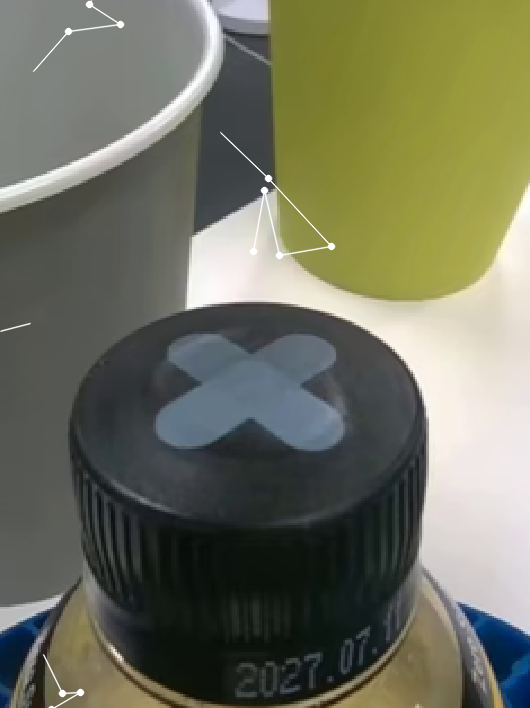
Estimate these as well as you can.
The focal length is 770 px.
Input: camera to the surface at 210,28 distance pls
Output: 25.0 centimetres
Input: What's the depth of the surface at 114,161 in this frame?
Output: 19.5 centimetres
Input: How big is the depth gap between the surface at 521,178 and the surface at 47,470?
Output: 18.2 centimetres
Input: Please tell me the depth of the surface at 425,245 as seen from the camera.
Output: 47.0 centimetres
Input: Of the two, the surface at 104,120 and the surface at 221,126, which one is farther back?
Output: the surface at 221,126
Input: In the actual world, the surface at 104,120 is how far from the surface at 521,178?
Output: 25.1 centimetres
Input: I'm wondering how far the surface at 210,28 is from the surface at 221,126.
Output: 194.4 centimetres
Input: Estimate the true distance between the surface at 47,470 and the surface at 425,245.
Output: 28.3 centimetres
